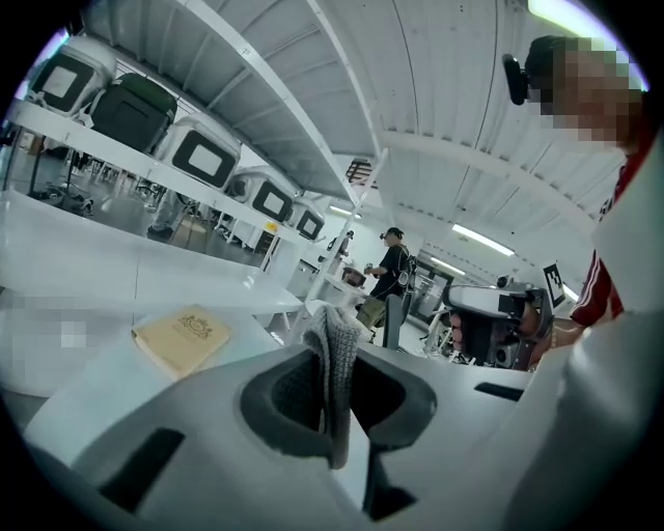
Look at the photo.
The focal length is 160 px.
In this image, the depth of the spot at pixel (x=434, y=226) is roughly 3.4 m.
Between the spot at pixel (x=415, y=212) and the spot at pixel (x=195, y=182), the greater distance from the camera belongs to the spot at pixel (x=415, y=212).
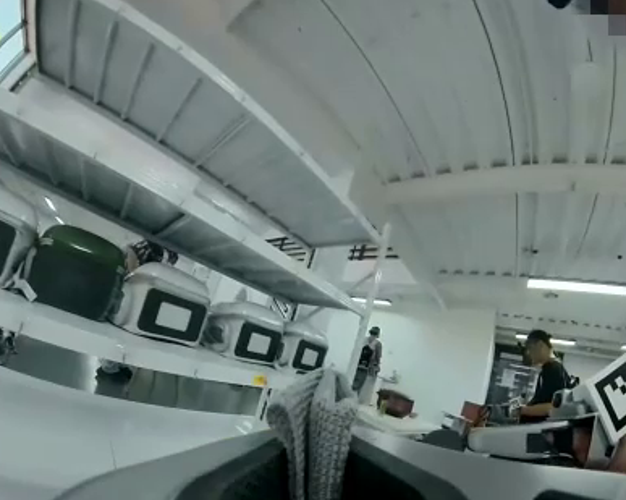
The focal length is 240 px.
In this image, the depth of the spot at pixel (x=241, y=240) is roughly 0.8 m.
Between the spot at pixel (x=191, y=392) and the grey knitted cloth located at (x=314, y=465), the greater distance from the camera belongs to the spot at pixel (x=191, y=392).
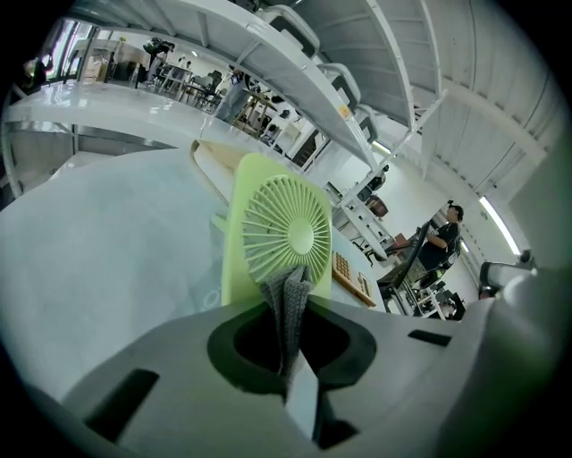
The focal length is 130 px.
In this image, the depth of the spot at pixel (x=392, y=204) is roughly 3.6 m.
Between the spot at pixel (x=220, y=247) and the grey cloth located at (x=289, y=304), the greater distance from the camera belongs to the spot at pixel (x=220, y=247).
